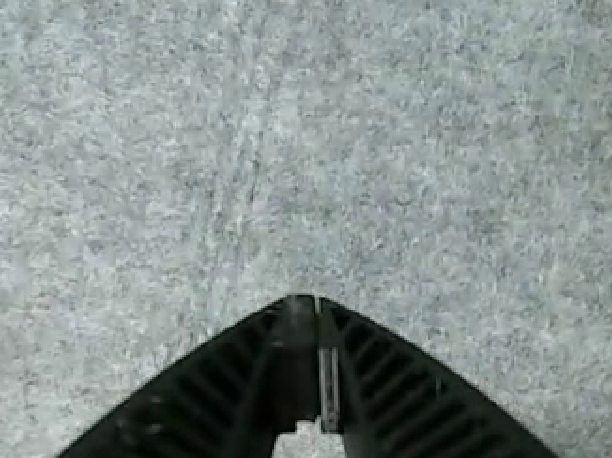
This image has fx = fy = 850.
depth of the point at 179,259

The depth is 25.6 centimetres.

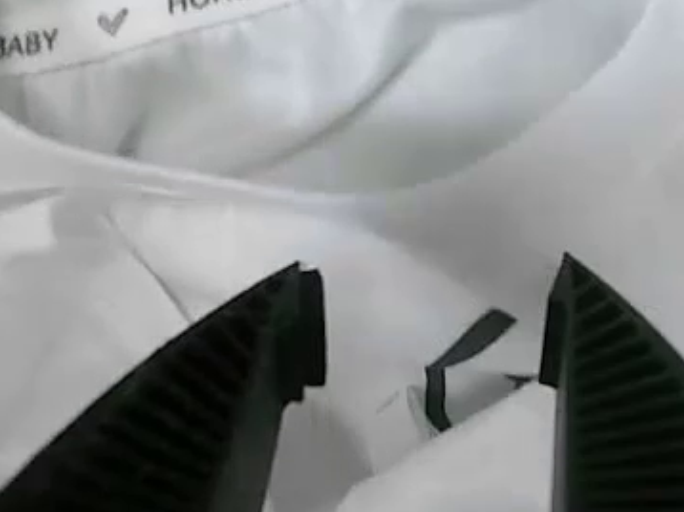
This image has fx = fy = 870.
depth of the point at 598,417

The depth is 9.8 centimetres.

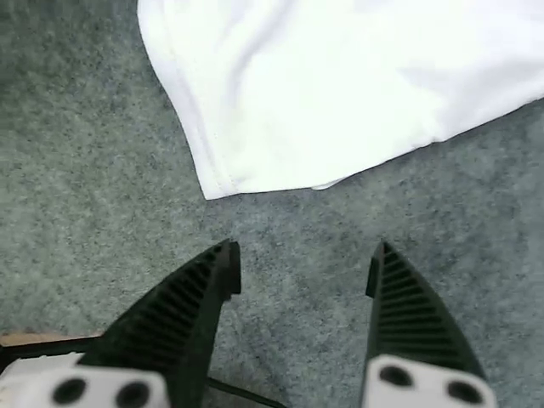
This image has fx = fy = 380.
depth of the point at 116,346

The depth is 8.4 centimetres.

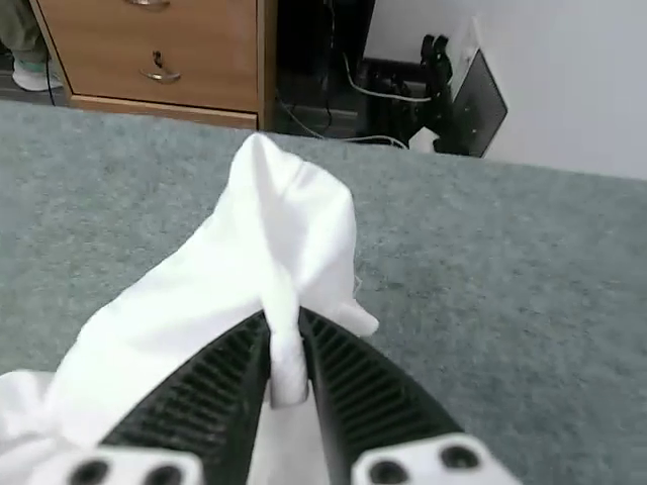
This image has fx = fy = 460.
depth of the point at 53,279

The depth is 34.2 centimetres.

